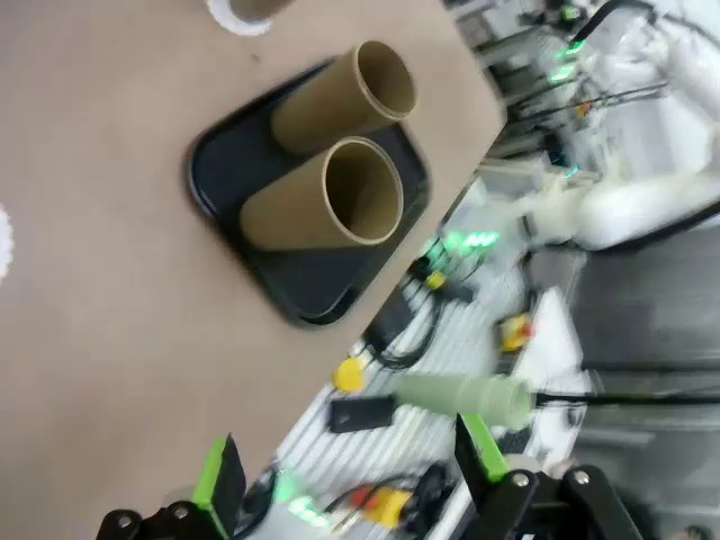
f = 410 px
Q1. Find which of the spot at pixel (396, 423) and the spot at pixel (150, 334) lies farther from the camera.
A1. spot at pixel (396, 423)

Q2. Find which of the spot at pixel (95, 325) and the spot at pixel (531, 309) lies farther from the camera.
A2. spot at pixel (531, 309)

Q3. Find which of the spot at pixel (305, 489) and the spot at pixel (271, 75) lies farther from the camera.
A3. spot at pixel (305, 489)

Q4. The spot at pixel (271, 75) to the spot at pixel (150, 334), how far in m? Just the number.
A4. 0.328

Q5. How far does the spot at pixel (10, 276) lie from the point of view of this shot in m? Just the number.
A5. 0.257

